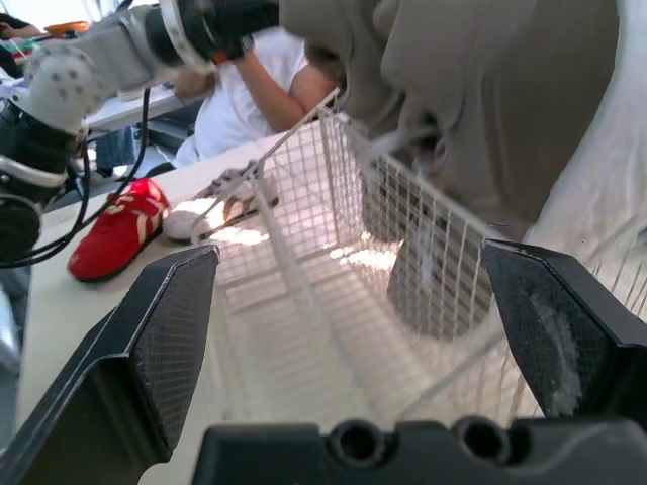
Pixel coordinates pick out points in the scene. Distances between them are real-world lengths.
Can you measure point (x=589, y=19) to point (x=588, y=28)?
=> 0.2 centimetres.
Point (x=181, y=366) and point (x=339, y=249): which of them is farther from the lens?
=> Point (x=339, y=249).
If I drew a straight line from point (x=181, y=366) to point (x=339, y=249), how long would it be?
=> 38.8 centimetres.
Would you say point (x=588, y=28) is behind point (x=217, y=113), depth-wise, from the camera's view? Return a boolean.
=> False
